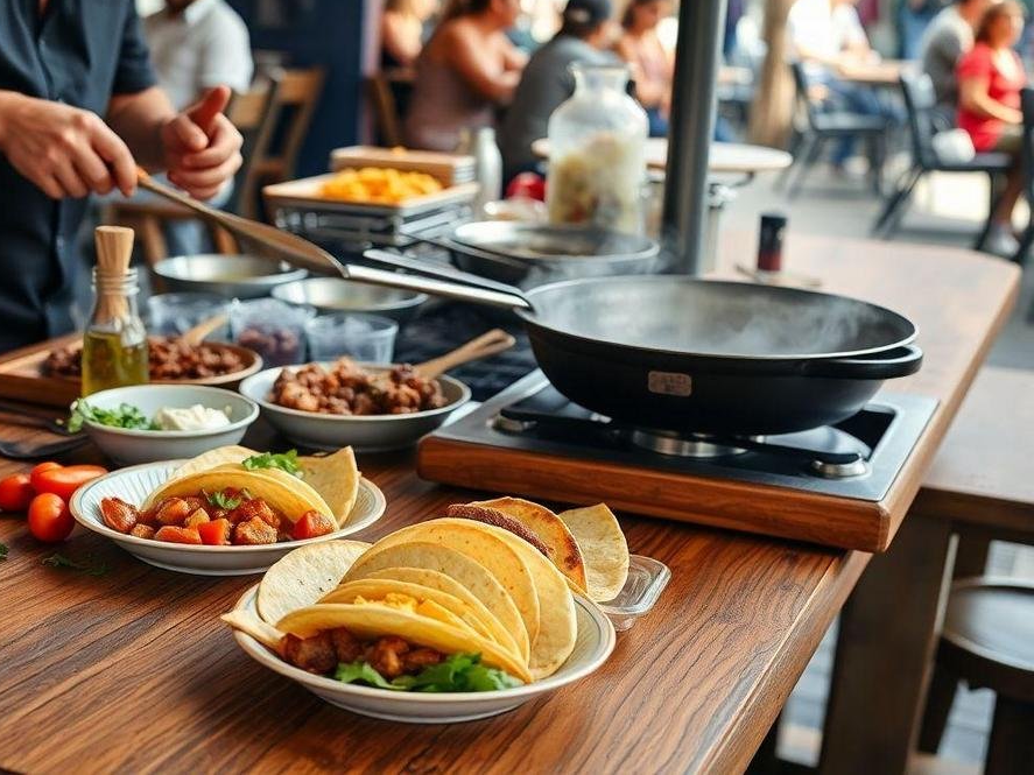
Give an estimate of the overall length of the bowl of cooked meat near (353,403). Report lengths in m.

0.170 meters.

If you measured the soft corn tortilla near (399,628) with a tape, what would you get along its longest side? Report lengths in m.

0.132 meters.

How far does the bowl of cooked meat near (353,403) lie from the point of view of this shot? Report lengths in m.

1.566 meters.

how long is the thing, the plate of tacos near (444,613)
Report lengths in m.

0.216 meters.

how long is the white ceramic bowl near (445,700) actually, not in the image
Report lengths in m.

0.192 meters.

